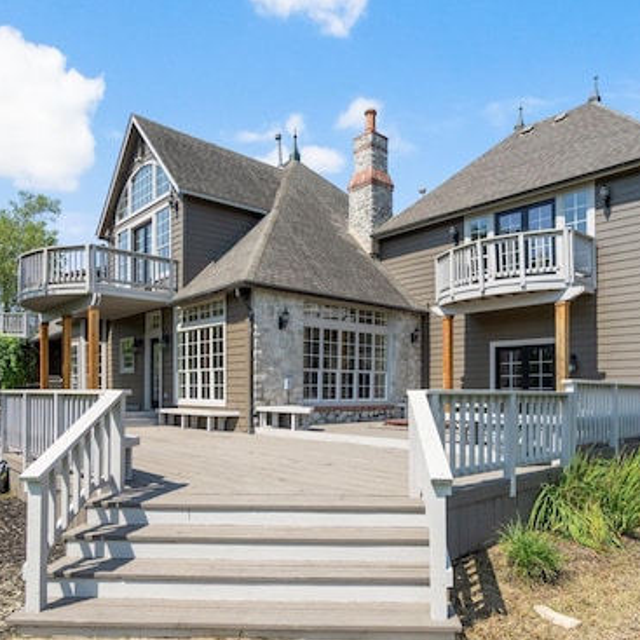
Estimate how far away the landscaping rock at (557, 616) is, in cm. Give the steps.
Edges: (533, 607), (579, 626)
Real size: about 33.6 cm
Apparent size = sqrt((579 - 533)^2 + (626 - 607)^2) = 50 px
Focal length: about 540 px
Depth = focal length * real size / apparent size = 540 * 33.6 / 50 = 362.9 cm
